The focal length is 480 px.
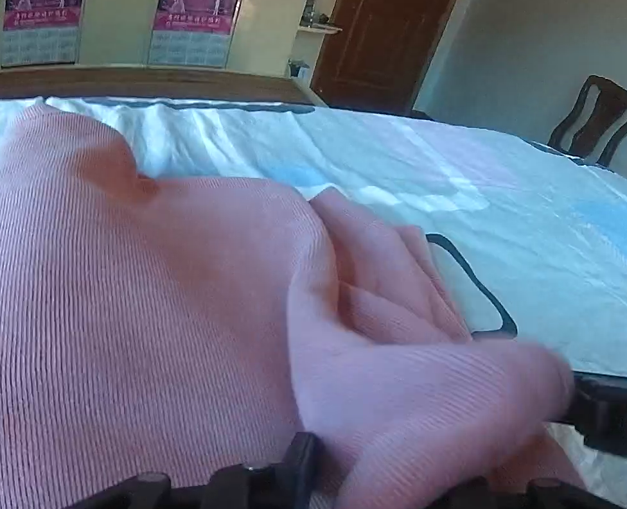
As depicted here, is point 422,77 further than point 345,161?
Yes

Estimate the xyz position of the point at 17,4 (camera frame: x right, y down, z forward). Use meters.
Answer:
(-1.371, -1.224, 1.672)

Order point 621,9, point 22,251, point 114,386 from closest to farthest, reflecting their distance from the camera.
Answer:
point 114,386 < point 22,251 < point 621,9

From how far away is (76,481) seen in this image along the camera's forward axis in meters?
0.110

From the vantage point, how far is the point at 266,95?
167.9 cm

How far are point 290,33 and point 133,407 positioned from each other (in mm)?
2533

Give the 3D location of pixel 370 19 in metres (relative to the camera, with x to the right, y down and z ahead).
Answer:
(0.340, -1.563, 2.861)

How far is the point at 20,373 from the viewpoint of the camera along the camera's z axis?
12.5 centimetres

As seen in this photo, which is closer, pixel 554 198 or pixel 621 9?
pixel 554 198

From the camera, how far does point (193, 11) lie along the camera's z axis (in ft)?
6.801

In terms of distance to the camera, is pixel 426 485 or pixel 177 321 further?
pixel 177 321

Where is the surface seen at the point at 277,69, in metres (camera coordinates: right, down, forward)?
(-0.207, -1.011, 2.450)

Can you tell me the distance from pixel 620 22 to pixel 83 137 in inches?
105.04

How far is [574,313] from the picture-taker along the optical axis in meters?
0.322

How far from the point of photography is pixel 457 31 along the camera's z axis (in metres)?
3.076

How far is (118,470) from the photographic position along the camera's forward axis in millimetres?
117

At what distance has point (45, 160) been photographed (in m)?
0.206

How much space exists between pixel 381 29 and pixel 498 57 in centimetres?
77.6

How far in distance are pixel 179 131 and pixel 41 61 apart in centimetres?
209.2

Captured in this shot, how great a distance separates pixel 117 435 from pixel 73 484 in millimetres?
21

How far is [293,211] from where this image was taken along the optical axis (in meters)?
0.259

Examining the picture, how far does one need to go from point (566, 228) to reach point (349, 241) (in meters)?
0.295

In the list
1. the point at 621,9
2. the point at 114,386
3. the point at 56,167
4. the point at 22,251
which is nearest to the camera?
the point at 114,386
